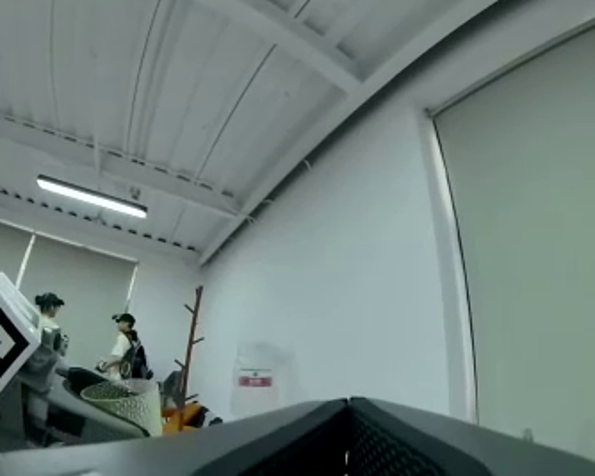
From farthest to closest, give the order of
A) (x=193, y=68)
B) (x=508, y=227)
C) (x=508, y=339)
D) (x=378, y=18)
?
1. (x=193, y=68)
2. (x=378, y=18)
3. (x=508, y=227)
4. (x=508, y=339)

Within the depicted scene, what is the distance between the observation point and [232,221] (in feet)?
11.484

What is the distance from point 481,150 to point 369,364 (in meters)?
1.191

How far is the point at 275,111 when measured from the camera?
2167 mm

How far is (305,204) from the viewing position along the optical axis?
2.254 m

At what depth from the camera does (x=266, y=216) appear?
3036 mm

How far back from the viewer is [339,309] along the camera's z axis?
1.445 meters

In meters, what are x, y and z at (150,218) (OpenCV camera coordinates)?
(-2.310, -0.334, 4.132)

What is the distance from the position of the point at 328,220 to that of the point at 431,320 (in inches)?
41.76

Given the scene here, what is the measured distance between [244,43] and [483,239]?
1.884m

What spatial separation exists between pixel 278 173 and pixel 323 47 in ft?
4.126

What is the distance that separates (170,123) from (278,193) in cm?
125.1

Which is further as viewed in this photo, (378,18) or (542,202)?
(378,18)

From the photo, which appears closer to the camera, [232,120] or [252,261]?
[232,120]

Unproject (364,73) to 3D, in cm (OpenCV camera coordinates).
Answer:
(39.5, -107.8, 159.8)

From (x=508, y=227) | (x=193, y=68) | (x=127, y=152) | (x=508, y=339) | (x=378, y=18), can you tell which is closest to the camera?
(x=508, y=339)

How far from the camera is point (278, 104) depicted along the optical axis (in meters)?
2.098

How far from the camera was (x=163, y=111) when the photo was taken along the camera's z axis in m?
2.255

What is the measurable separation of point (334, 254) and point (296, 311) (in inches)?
20.01

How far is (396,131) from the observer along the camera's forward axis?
1.496 m

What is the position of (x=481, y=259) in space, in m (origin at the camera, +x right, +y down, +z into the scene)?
(0.756, 0.076, 0.942)

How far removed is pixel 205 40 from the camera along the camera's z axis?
1.654m
